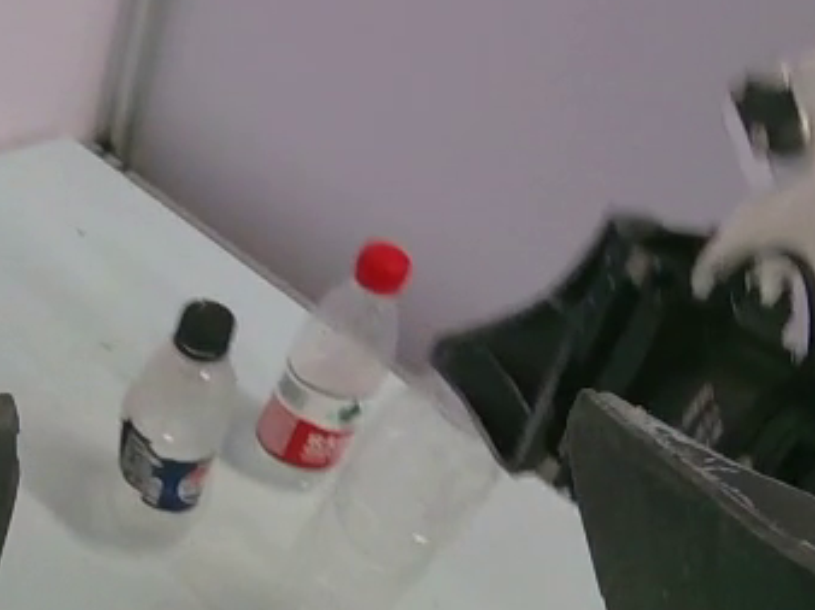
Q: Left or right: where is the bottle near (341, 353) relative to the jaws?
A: right
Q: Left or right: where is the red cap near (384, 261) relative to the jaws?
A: right
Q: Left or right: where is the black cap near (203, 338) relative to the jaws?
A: left
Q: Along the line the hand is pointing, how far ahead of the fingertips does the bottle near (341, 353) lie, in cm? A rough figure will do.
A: 25 centimetres
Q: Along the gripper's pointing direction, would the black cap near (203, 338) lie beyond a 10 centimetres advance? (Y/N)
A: Y
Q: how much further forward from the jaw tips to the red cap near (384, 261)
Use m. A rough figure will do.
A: 0.28 metres
